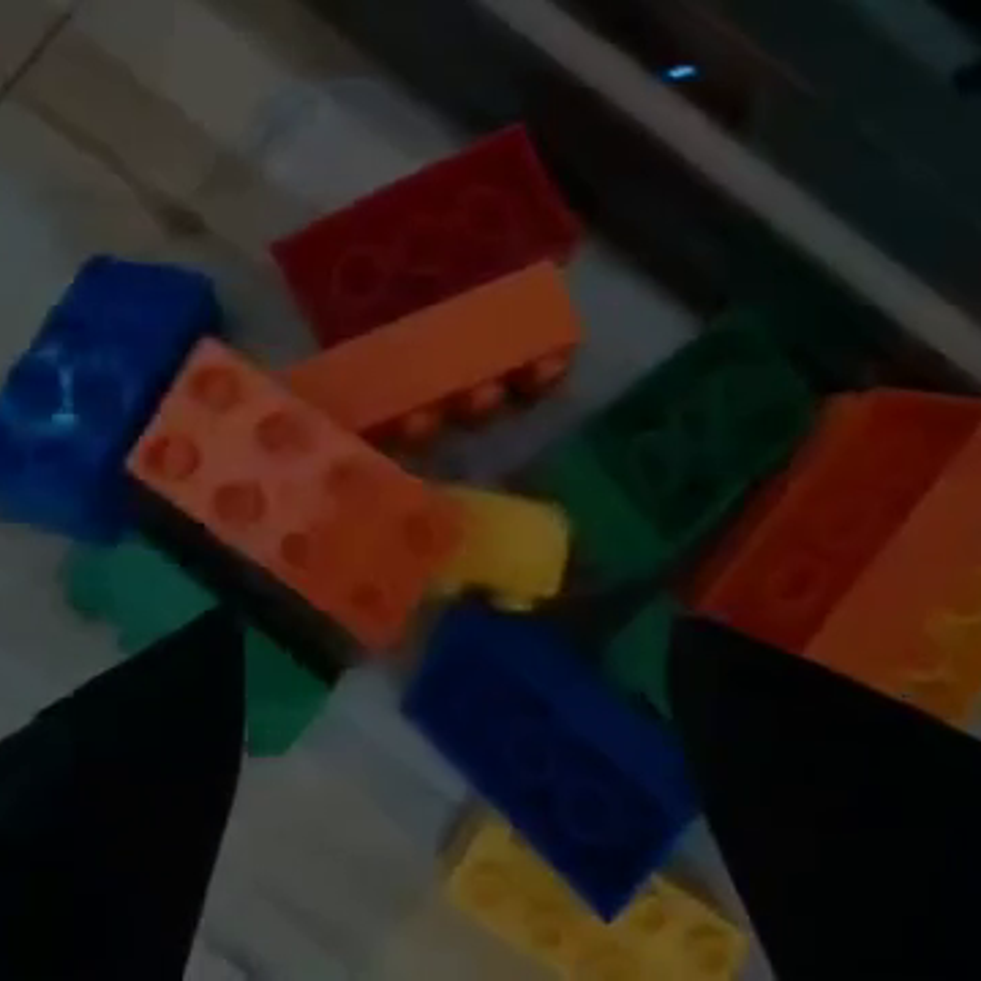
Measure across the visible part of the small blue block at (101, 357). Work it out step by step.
True size: about 6.4 cm
Endpoints: (25, 522), (144, 265)
Size in pixels = sqrt((144 - 25)^2 + (522 - 265)^2) = 283 px
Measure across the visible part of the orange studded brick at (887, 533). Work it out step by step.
True size: about 3.9 cm
Endpoints: (793, 465), (951, 580)
Size in pixels = sqrt((951 - 793)^2 + (580 - 465)^2) = 195 px
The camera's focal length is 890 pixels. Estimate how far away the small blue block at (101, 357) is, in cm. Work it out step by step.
Distance from the camera = focal length * true size / size in pixels = 890 * 6.4 / 283 = 20.1 cm
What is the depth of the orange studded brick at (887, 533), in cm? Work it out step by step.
Distance from the camera = focal length * true size / size in pixels = 890 * 3.9 / 195 = 17.8 cm
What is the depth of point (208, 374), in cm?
18.1
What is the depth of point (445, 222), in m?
0.20
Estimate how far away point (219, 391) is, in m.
0.18
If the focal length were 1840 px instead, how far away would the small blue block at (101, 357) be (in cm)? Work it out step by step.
Distance from the camera = focal length * true size / size in pixels = 1840 * 6.4 / 283 = 41.6 cm
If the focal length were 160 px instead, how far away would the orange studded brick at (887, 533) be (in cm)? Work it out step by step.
Distance from the camera = focal length * true size / size in pixels = 160 * 3.9 / 195 = 3.2 cm
